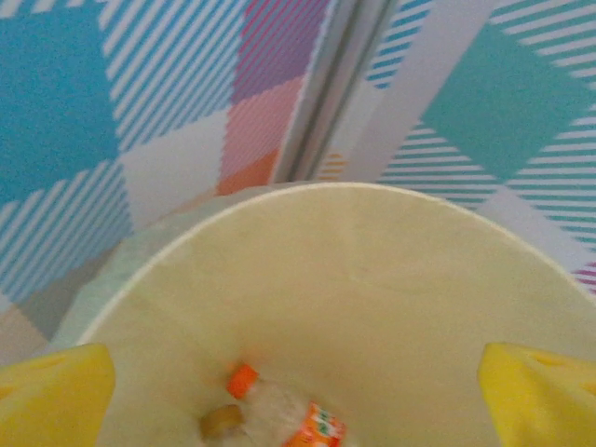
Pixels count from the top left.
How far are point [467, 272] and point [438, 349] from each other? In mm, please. 65mm
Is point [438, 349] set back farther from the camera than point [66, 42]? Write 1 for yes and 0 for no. 1
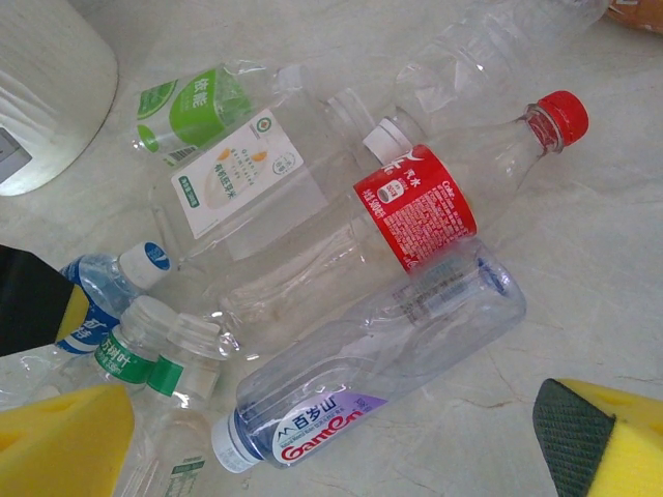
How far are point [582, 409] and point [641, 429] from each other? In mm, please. 11mm
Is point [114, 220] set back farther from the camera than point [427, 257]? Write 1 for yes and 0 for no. 1
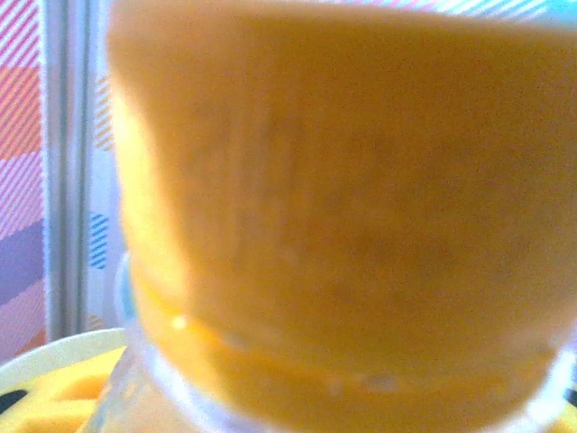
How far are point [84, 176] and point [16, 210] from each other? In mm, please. 78mm
